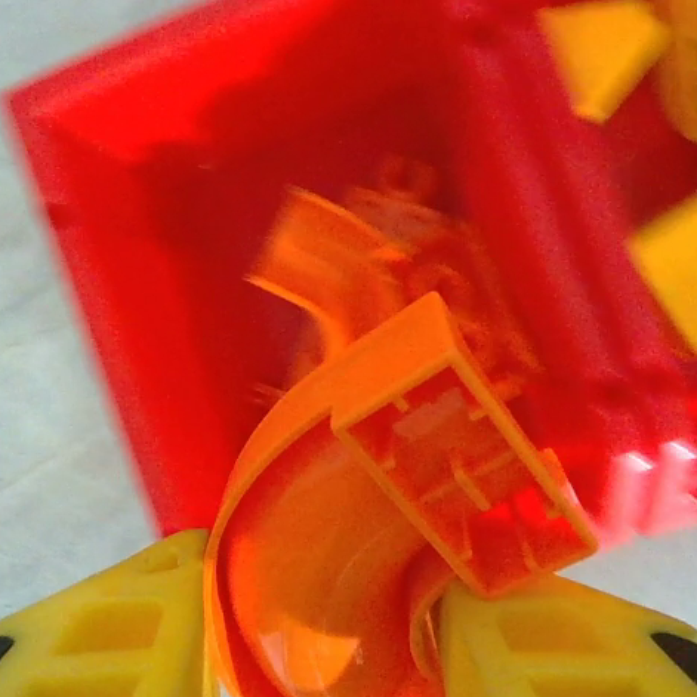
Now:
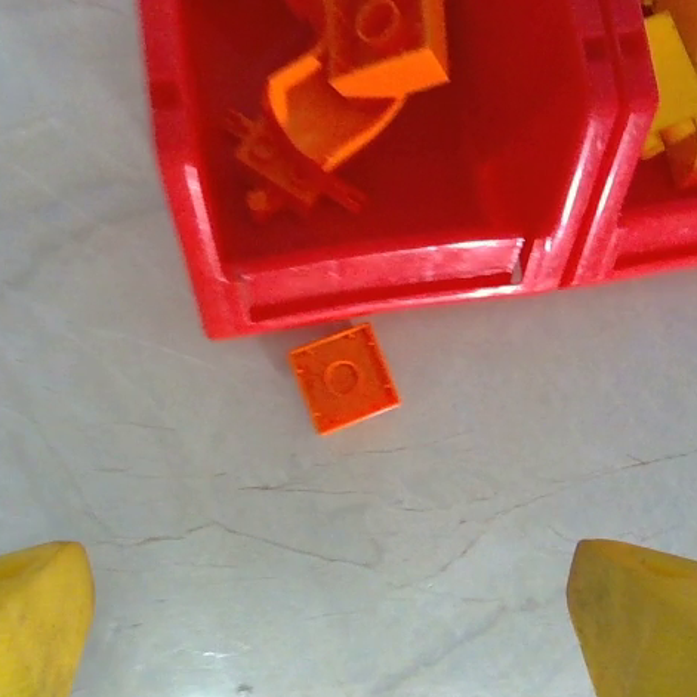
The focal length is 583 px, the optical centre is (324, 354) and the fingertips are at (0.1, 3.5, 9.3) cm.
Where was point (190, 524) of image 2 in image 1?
out of view
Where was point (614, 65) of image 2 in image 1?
[636, 405]
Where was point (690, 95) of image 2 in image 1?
out of view
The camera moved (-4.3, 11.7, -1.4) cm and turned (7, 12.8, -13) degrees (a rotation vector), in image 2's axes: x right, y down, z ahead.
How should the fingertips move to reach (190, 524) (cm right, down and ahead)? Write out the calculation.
Same point in image 1: out of view, so can't triangulate
Depth by eye ≈ 20.9 cm
Right of the camera = (x - centre x) · depth / focal length = (190 - 324) · 20.9 / 583 = -4.8 cm
Down from the camera = (y - centre y) · depth / focal length = (524 - 354) · 20.9 / 583 = 6.1 cm
From the fingertips = (right, down, depth) - fingertips = (-4.8, 6.1, 20.9) - (0.1, 3.5, 9.3) = (-4.9, 2.6, 11.6) cm
If I closed now, would that point be between the fingertips? no
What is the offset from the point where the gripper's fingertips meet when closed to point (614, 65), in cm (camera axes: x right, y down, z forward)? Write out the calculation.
Same point in image 1: (636, 405)
Lens distortion: small
Corrected for the turn = (636, 405) rotated by (-7, -12.8, 13) degrees = (465, 521)
Parallax in y = 521 - 65 = 456 px
Pixels from centre = 521 - 354 = 167 px
Depth = (focal length · move down - pixels from centre · move ahead) / parallax = (583 · 11.7 - 167 · (-1.4)) / 456 = (6821.1 - (-233.8)) / 456 = 7054.9 / 456 = 15.5 cm
Right of the camera = (x - centre x) · depth / focal length = (614 - 324) · 15.5 / 583 = 7.7 cm
Down from the camera = (y - centre y) · depth / focal length = (65 - 354) · 15.5 / 583 = -7.7 cm
From the fingertips = (right, down, depth) - fingertips = (7.7, -7.7, 15.5) - (0.1, 3.5, 9.3) = (7.6, -11.2, 6.2) cm
If I closed now, would that point be between the fingertips? no
